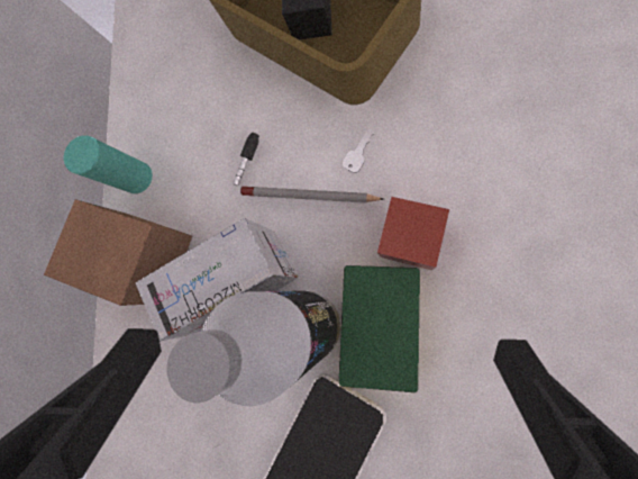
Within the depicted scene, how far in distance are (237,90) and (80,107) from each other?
0.519m

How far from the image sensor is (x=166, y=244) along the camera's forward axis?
1.171 feet

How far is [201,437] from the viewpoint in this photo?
362 mm

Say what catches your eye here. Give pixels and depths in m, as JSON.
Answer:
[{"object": "key", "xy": [357, 155], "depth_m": 0.360}, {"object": "plug", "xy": [246, 155], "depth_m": 0.377}, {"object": "pen", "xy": [309, 195], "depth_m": 0.359}, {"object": "phone", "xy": [317, 461], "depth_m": 0.327}, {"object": "box", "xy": [213, 277], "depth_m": 0.301}, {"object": "sponge", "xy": [380, 328], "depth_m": 0.306}]

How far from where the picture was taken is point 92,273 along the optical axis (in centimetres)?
33.6

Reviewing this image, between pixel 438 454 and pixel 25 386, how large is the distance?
0.637 meters

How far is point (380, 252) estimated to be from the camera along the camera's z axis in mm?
298

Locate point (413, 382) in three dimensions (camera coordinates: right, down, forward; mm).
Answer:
(77, 114, 295)

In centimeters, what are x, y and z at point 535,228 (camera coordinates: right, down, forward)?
(19.4, -0.9, 31.7)

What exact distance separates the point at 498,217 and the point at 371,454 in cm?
23.7

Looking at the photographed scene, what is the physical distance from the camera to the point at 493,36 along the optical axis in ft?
1.140

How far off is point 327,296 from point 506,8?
0.333 m

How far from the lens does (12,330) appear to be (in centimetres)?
61.0

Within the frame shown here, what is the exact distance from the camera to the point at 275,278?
0.308 metres

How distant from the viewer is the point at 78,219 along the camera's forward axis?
13.65 inches
